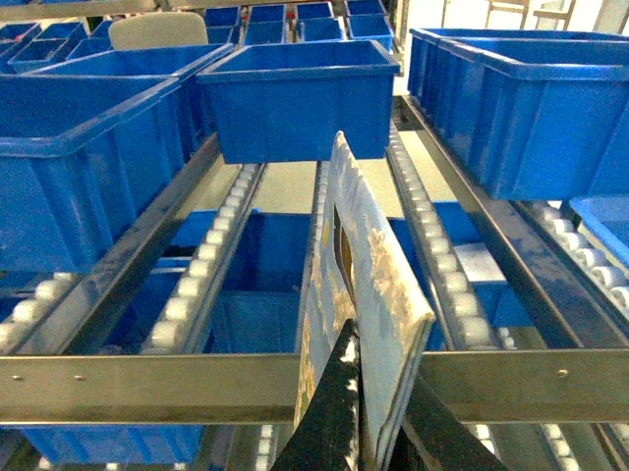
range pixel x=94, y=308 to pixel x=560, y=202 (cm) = 61
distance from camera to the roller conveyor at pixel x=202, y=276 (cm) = 52
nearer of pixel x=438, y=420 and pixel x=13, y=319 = pixel x=438, y=420
